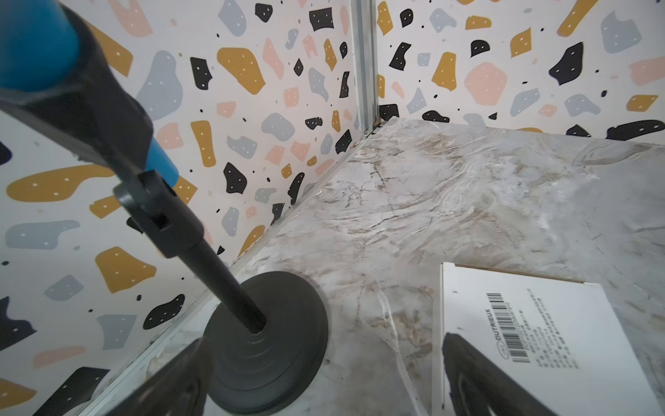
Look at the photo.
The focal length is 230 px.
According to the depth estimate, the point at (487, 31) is 13.0 in from the camera.
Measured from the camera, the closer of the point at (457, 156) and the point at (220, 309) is the point at (220, 309).
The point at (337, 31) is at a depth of 15.0 in.
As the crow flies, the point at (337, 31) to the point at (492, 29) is 8.9 in.
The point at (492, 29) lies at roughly 12.9 in from the camera.
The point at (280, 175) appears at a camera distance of 14.8 in.
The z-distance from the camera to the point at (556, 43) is 11.9 in.
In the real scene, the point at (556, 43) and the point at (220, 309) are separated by 19.7 in, point to point.
